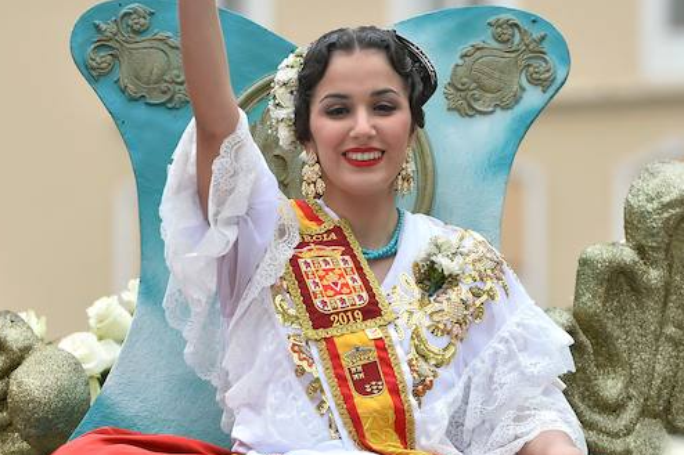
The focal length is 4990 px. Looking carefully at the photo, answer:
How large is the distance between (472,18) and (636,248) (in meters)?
0.75

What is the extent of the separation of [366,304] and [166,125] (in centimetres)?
161

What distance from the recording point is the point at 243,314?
10.9 m

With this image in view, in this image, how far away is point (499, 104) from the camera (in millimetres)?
12696

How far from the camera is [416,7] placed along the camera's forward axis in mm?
46612

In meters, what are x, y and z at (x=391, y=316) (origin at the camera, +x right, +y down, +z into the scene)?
(0.11, 0.19, 10.87)

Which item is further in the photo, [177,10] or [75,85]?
[75,85]

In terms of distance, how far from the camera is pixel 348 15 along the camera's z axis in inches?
1829

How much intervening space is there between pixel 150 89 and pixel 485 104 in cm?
90

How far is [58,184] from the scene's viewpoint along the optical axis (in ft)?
156

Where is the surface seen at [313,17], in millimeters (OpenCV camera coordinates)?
(-265, -1967, 46604)

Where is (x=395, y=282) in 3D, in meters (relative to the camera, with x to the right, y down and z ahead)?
(0.12, 0.12, 11.02)

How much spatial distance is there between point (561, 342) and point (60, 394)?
1538 millimetres

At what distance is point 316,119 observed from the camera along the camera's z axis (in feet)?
35.9

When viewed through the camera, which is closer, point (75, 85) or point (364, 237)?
point (364, 237)

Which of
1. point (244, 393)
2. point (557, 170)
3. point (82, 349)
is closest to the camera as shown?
point (244, 393)

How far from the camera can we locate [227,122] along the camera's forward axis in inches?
411

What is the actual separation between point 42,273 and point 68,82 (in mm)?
2105

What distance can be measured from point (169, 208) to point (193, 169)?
0.12 m

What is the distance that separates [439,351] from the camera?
10.9 metres

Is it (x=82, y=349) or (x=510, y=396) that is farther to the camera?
(x=82, y=349)

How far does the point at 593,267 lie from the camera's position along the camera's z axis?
12.5 metres

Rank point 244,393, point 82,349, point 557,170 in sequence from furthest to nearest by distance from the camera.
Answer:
point 557,170 → point 82,349 → point 244,393
